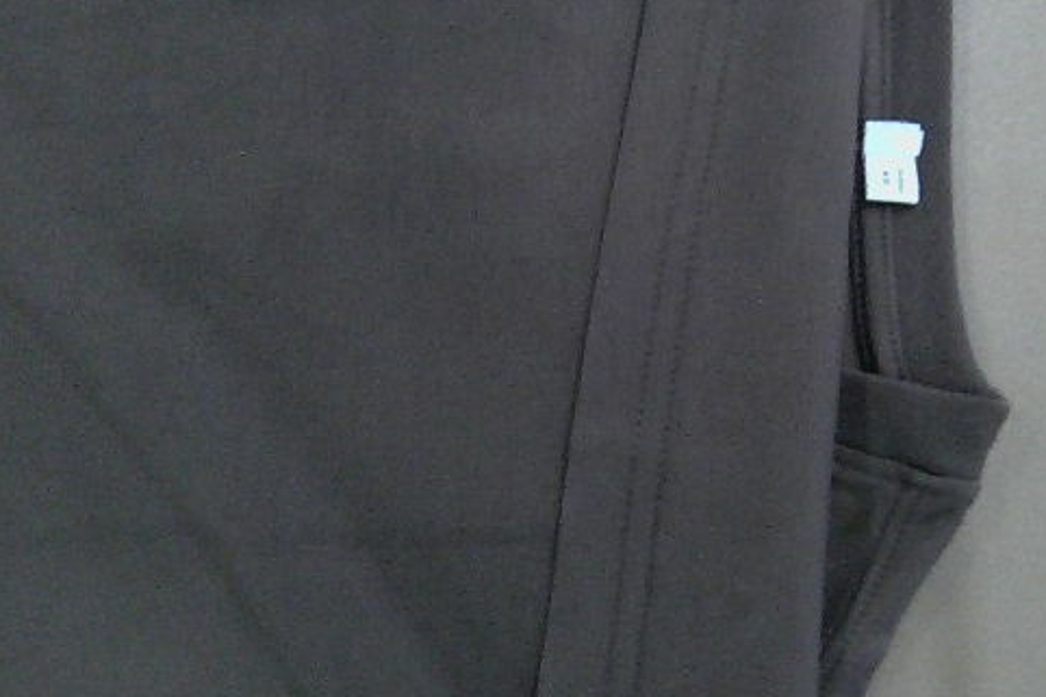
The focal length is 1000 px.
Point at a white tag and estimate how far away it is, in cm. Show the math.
Location: (893, 146)
Opposite edges: (894, 122), (894, 200)
Span in the image = 200 - 122 = 78 px
Real span ≈ 1.8 cm
Distance from the camera = focal length × real span / span in the image = 1000 × 1.8 / 78 = 23.1 cm
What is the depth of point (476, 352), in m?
0.22
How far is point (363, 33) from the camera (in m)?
0.23
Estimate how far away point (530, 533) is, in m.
0.21
